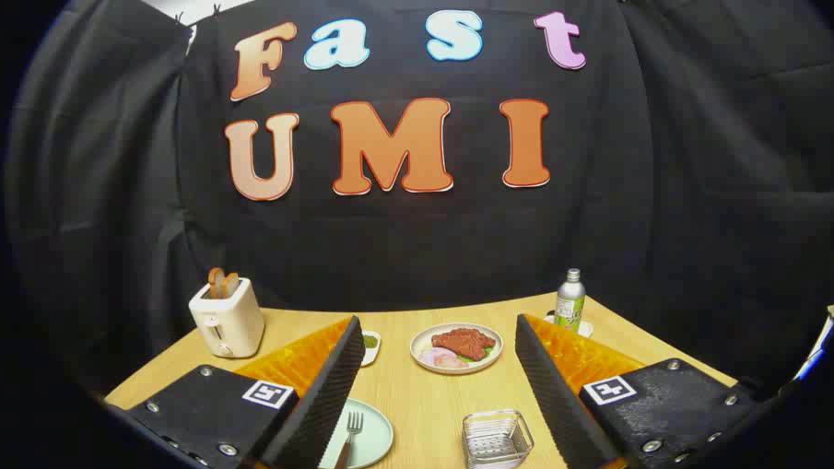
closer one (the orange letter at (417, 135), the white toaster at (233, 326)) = The white toaster.
